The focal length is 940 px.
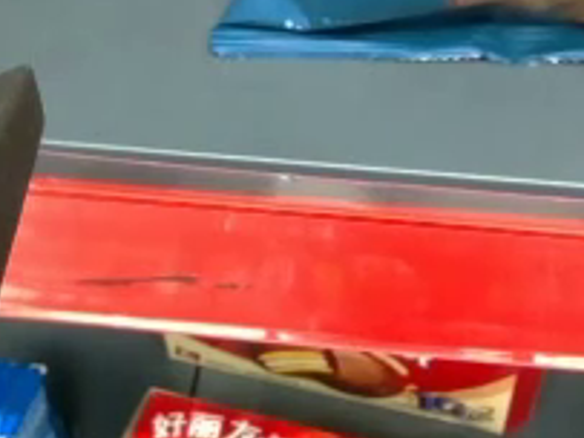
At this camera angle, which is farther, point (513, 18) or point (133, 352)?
point (133, 352)

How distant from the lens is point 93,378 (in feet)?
2.05

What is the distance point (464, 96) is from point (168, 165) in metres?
0.08

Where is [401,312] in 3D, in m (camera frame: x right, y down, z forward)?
(0.028, 0.023, 0.236)

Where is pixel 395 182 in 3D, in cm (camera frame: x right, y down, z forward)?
(2.5, -0.9, 22.5)

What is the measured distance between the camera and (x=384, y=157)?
0.23 meters

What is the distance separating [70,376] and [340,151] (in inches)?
17.35

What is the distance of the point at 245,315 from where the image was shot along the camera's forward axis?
24.1 centimetres

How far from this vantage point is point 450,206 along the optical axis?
223 mm

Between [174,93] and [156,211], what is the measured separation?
3.3 centimetres

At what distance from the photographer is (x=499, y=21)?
9.53 inches

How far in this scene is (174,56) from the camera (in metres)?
0.25

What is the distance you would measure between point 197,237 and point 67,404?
1.371 ft

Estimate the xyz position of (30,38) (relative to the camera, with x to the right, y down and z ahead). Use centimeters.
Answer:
(-7.1, -5.0, 26.0)

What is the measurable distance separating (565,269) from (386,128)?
55 millimetres

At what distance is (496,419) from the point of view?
58.9cm

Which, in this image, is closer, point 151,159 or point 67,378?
point 151,159

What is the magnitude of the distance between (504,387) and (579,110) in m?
0.36

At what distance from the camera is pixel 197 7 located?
0.26 metres

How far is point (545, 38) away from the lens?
0.24 metres
